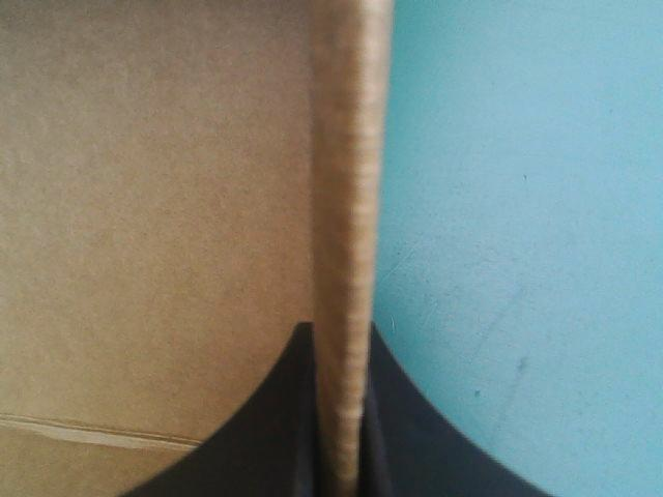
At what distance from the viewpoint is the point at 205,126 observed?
0.164 meters

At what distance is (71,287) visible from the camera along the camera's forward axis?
0.177 meters

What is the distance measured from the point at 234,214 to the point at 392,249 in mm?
254

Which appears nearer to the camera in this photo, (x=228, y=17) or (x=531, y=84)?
(x=228, y=17)

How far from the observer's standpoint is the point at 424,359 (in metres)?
0.379

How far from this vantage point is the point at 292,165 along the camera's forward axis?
0.543 feet

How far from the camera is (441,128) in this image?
436 mm

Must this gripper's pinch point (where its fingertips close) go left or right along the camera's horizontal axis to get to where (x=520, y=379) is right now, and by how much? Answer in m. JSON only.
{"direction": "right", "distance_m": 0.132}

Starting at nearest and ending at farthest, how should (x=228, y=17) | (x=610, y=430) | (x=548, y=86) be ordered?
(x=228, y=17), (x=610, y=430), (x=548, y=86)

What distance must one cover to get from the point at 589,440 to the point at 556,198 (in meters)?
0.174

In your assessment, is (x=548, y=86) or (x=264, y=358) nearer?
(x=264, y=358)

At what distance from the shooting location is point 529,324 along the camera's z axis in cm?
37.4

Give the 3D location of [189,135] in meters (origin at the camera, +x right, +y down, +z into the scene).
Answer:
(-0.045, -0.029, 0.164)

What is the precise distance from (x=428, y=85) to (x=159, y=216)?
33.8 cm

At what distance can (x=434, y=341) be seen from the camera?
1.252ft

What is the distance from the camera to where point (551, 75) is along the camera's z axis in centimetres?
43.4

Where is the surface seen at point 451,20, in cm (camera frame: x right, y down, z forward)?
(11.0, -18.6, 47.0)

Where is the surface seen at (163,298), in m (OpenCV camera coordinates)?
(-0.058, 0.026, 0.177)

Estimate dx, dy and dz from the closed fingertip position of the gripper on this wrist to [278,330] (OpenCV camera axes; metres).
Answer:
(-0.020, 0.005, 0.057)

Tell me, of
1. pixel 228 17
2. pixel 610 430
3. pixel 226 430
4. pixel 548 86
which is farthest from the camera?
pixel 548 86

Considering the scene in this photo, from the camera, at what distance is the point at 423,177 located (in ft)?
1.394

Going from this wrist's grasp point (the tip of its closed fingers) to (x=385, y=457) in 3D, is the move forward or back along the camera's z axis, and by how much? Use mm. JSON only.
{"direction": "back", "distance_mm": 53}

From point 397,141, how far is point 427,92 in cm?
5.3

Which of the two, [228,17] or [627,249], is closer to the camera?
[228,17]

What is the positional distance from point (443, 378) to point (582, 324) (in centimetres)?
10.6

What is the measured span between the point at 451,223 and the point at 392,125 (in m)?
0.102

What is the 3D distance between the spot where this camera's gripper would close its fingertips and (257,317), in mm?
63
